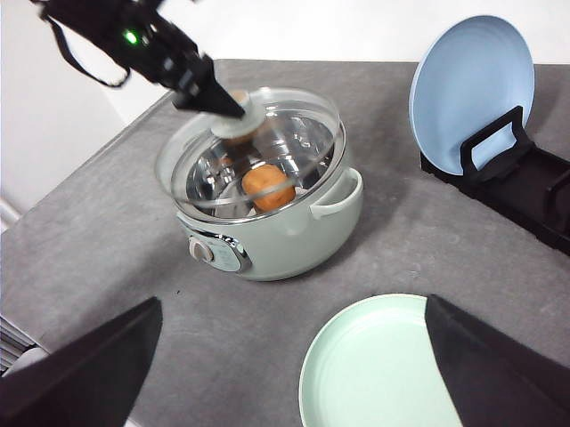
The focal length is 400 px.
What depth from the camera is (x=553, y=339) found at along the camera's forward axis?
1.316 ft

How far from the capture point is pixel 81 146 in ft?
5.042

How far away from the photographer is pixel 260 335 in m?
0.495

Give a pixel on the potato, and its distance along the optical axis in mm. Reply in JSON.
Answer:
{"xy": [268, 189], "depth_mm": 521}

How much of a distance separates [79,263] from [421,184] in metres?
0.570

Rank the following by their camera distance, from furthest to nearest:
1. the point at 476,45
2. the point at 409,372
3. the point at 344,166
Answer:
the point at 476,45
the point at 344,166
the point at 409,372

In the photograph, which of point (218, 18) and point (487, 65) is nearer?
point (487, 65)

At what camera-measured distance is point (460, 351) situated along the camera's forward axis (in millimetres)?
103

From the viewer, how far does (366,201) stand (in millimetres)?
597

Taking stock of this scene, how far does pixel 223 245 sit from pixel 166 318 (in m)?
0.167

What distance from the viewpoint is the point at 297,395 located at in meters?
0.433

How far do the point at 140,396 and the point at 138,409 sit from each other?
1.5 centimetres

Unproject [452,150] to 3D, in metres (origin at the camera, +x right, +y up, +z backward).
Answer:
(0.217, 0.084, -0.549)

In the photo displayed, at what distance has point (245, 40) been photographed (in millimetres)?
1021

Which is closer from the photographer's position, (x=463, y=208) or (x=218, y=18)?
(x=463, y=208)

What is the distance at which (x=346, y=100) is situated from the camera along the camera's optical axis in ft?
2.598

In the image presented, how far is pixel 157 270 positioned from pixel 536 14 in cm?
73.4

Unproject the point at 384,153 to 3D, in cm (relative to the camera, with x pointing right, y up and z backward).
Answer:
(14.9, 9.6, -65.8)
